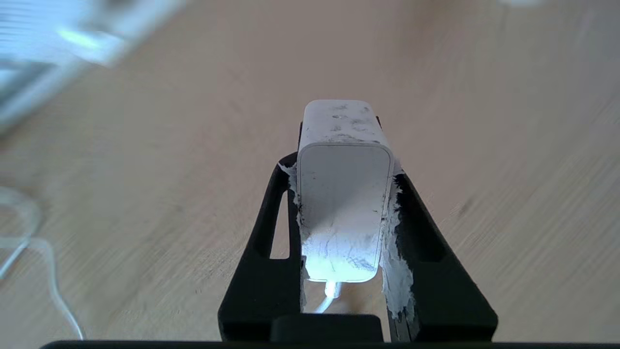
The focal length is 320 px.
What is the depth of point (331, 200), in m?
0.101
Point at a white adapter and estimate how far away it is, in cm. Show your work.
Pixel: (345, 158)
Endpoints: (297, 189), (388, 192)
Span in the image = √((388 − 297)² + (192 − 189)²) = 91 px
True span ≈ 2.9 cm
Depth = focal length × true span ÷ span in the image = 320 × 2.9 ÷ 91 = 10.2 cm
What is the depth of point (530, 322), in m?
0.223
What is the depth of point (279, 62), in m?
0.234
